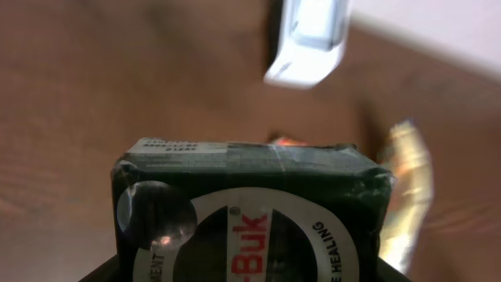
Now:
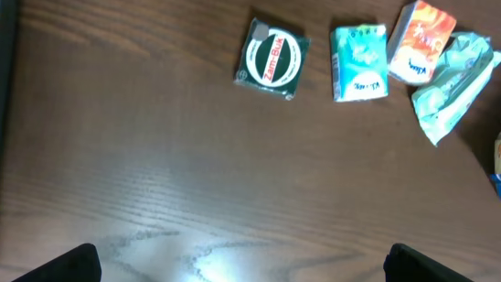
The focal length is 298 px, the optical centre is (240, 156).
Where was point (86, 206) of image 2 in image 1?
out of view
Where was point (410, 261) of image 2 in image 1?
on the gripper
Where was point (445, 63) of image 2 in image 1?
hidden
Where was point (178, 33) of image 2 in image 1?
[61, 187]
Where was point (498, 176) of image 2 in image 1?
hidden
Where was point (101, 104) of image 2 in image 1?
out of view
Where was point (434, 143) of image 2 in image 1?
hidden
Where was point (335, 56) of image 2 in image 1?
hidden
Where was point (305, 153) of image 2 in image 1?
out of view
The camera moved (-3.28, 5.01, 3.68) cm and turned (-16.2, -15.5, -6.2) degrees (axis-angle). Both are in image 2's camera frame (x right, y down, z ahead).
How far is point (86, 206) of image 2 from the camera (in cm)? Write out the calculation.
In image 1: out of view, so can't triangulate
Depth: about 31.7 cm
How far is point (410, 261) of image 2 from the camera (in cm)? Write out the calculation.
In image 1: it moves with the camera, so can't triangulate
Depth: about 8.1 cm
